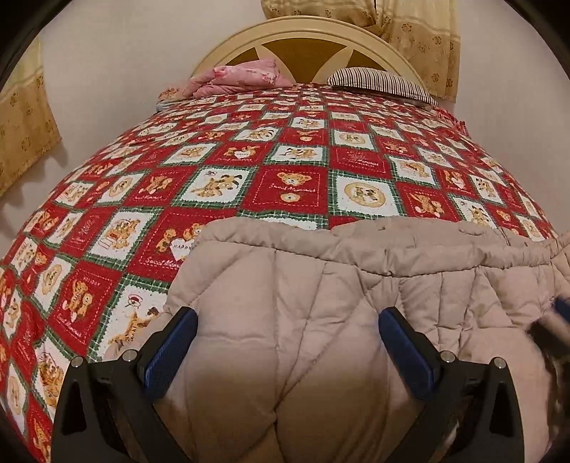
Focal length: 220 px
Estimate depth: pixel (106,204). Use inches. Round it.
The depth is 10 inches.

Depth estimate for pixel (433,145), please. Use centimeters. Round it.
I'd estimate 41 centimeters.

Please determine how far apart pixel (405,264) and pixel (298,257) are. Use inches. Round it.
Roughly 2 inches in a straight line.

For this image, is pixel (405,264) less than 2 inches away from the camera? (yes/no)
no

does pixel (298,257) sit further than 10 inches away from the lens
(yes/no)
no

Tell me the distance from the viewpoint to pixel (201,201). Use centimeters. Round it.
Somewhere near 23 centimeters.

